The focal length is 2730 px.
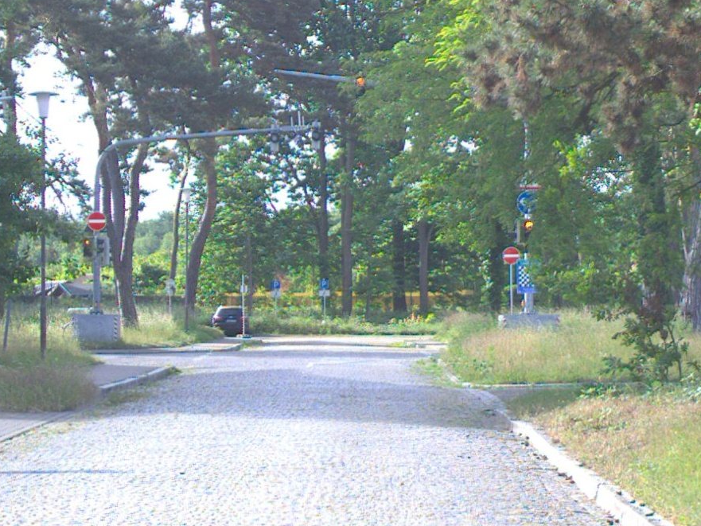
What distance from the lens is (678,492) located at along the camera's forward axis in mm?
20018

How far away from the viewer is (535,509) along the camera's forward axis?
68.8ft

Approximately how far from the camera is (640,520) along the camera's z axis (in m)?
20.2

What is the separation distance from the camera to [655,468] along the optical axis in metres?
22.6

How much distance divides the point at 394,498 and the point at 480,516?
164 cm

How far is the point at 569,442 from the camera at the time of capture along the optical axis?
28.9 metres

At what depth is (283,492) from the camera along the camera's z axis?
2182 centimetres

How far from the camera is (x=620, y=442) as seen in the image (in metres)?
27.3

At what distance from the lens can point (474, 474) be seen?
24784 mm

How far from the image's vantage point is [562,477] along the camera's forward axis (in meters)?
25.0

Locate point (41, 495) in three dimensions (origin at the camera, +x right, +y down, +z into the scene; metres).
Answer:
(-2.51, 1.87, 22.07)

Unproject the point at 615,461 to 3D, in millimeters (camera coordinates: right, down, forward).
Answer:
(2378, 1767, 24477)

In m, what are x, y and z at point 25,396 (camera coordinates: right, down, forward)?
(-4.77, 1.94, 39.90)
